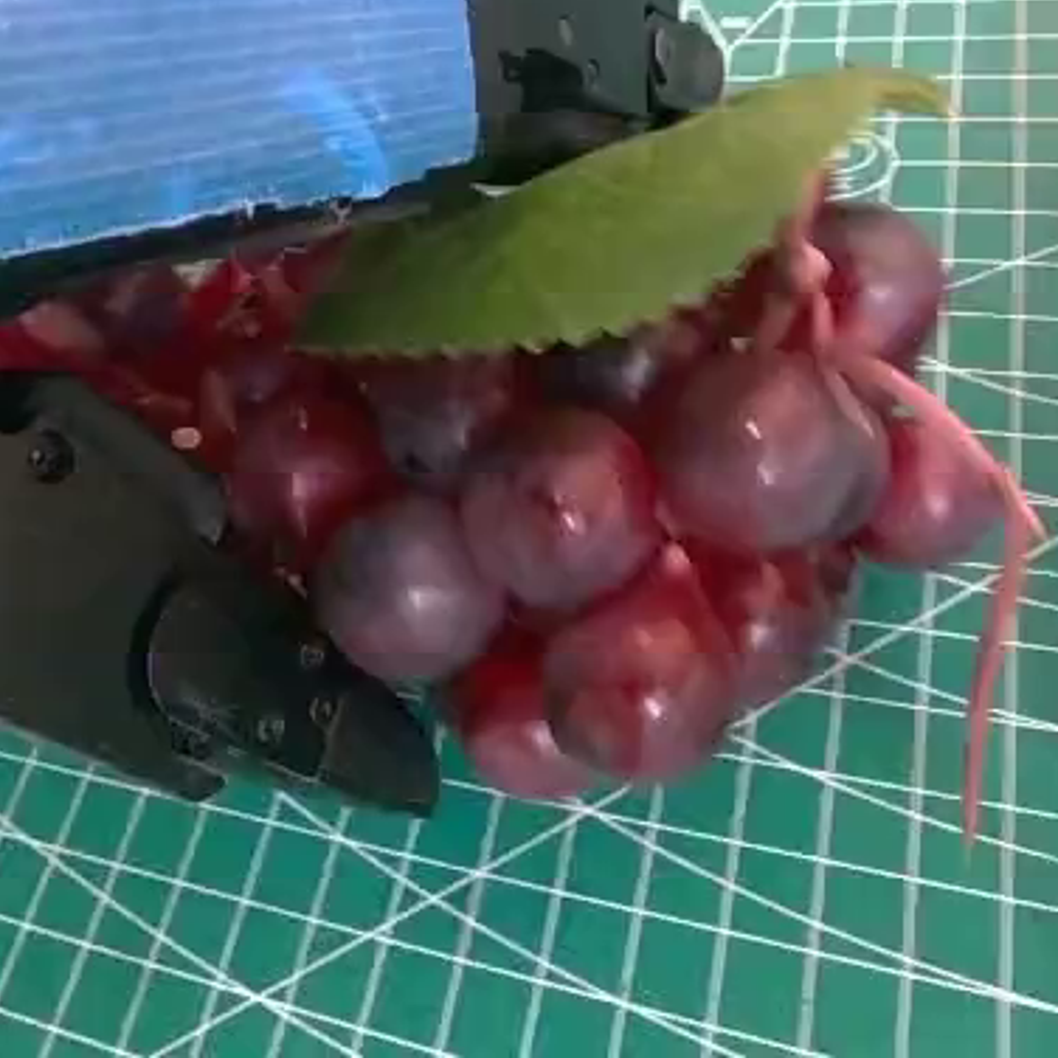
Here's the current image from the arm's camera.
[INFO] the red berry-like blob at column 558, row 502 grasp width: 18 millimetres.
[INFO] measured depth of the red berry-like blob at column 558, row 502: 100 millimetres.
